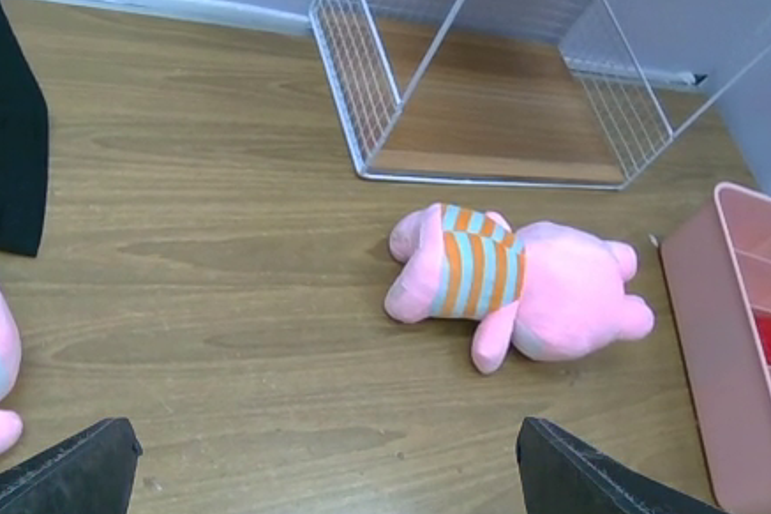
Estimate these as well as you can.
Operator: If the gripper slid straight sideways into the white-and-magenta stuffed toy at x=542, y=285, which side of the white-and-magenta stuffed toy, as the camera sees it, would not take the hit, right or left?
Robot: right
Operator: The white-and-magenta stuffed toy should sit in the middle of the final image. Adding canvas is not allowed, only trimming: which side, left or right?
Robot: left
